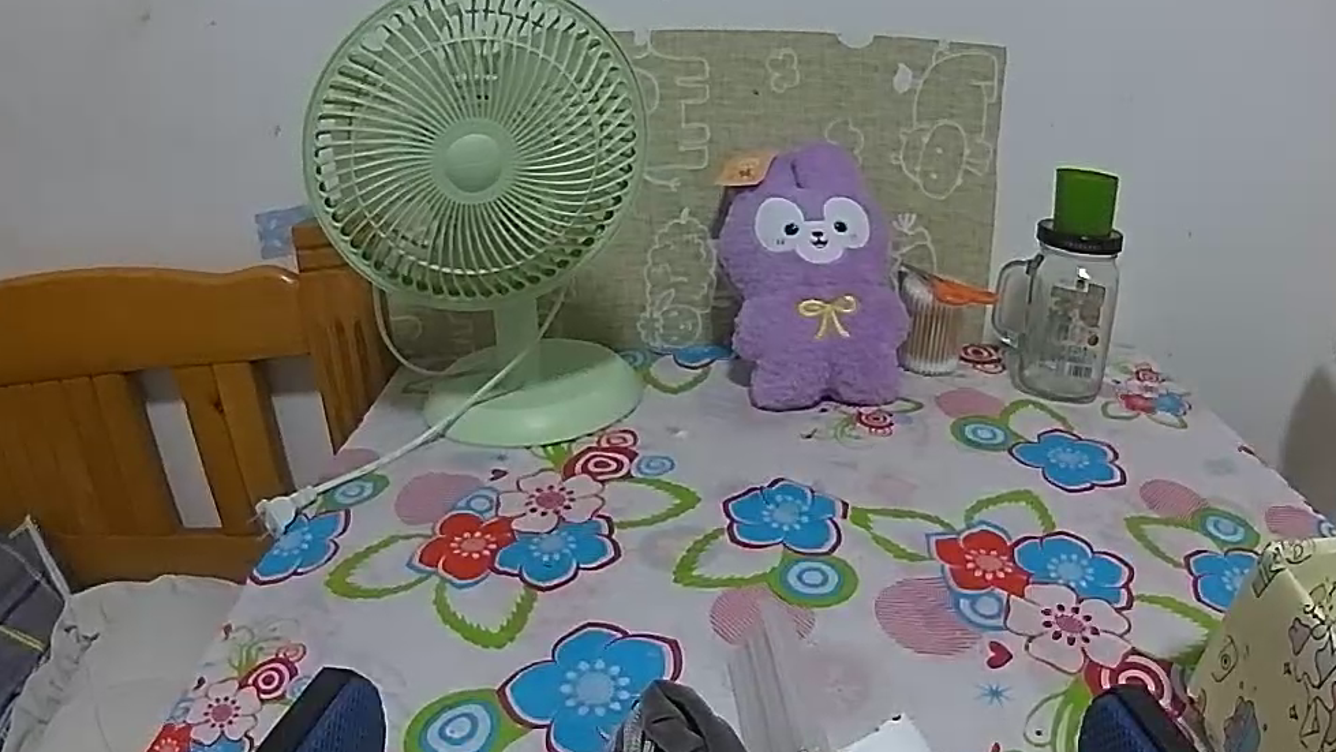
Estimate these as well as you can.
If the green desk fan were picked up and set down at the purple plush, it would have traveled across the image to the right.
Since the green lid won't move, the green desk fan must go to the right in the image to meet it.
